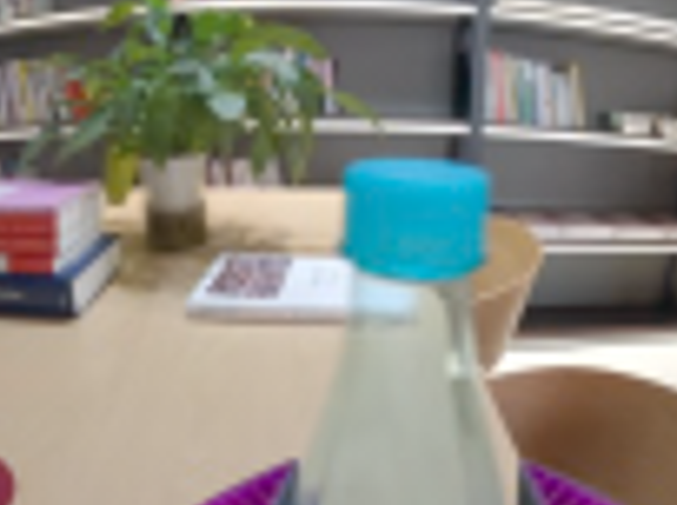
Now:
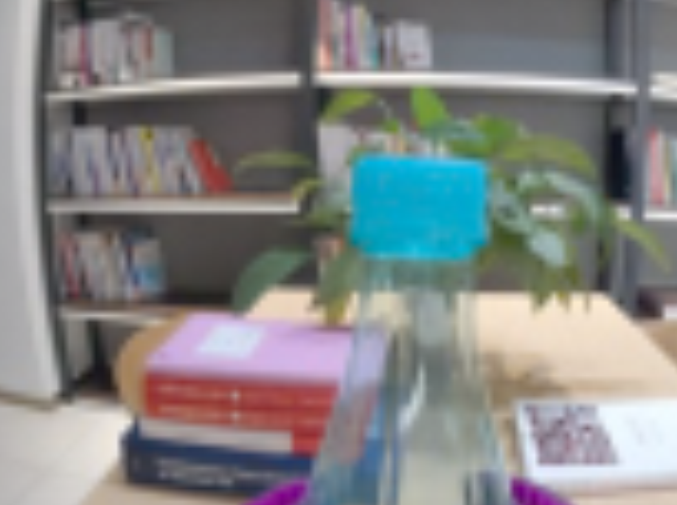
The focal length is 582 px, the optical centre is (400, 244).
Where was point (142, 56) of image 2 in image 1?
out of view
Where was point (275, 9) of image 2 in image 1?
out of view
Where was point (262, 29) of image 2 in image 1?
out of view
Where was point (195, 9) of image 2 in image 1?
out of view
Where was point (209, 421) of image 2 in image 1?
out of view
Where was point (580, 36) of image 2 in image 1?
out of view
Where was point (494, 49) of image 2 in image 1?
out of view
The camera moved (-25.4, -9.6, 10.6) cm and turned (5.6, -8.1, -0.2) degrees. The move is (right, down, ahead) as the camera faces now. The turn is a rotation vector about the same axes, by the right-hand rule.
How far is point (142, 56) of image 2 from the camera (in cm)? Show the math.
Same point in image 1: out of view, so can't triangulate
Estimated depth ≈ 189.9 cm
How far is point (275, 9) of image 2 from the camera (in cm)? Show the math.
Same point in image 1: out of view, so can't triangulate
Estimated depth ≈ 201.5 cm
